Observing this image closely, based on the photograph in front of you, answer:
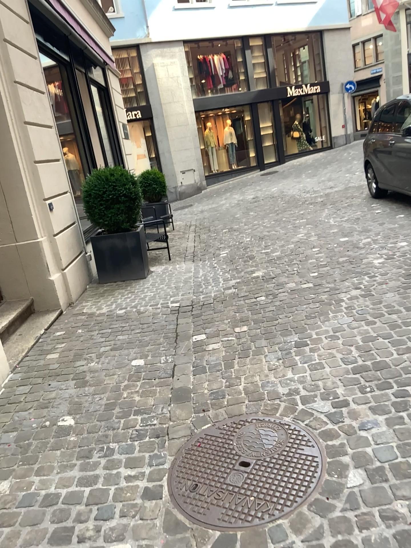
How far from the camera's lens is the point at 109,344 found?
11.8ft

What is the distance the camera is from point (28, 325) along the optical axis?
167 inches

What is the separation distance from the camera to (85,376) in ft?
10.2

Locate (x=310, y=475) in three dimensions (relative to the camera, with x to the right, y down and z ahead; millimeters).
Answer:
(441, 863, 1902)

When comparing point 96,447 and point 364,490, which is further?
point 96,447

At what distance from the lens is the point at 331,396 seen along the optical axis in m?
2.38

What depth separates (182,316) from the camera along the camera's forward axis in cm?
396

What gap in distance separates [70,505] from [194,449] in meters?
0.61

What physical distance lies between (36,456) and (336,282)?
8.85ft

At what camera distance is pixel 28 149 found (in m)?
4.44

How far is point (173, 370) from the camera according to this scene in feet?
9.94

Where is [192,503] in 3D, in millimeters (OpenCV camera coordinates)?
(-49, 980, 1905)

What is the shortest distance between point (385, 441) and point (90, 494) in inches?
52.0

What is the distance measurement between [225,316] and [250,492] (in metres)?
1.94

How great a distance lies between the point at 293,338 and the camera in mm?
3102

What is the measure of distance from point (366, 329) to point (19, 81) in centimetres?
391

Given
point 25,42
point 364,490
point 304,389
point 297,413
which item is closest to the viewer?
point 364,490

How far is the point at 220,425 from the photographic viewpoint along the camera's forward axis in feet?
7.73

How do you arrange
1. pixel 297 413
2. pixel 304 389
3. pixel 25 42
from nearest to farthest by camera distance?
pixel 297 413
pixel 304 389
pixel 25 42

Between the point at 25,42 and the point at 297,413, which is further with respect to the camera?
the point at 25,42

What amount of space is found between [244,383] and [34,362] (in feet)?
5.55

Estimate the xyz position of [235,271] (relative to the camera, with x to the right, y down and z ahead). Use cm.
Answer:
(33, 4, 492)
